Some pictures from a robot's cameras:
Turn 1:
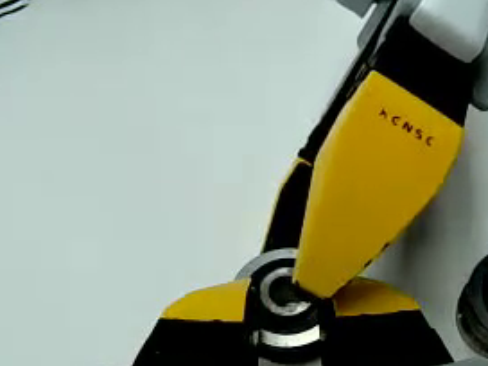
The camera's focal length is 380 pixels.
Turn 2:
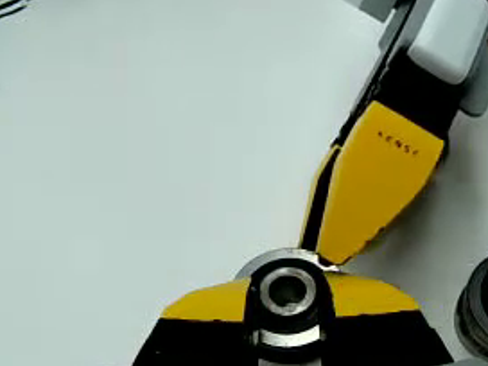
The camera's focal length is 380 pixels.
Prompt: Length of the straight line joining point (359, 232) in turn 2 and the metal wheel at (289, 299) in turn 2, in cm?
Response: 3.5

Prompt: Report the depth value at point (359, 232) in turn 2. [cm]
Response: 11.4

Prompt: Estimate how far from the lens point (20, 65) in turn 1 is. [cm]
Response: 38.2

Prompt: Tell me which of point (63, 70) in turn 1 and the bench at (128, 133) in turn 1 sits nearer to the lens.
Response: bench at (128, 133) in turn 1

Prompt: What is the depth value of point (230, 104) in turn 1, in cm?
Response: 25.2

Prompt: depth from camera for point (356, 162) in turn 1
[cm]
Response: 8.9

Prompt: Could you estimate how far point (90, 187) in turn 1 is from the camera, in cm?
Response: 21.2

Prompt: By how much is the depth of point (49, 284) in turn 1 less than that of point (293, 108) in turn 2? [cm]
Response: 7.5

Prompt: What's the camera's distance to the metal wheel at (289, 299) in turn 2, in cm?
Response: 12.9

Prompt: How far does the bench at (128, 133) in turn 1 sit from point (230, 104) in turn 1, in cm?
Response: 7.2

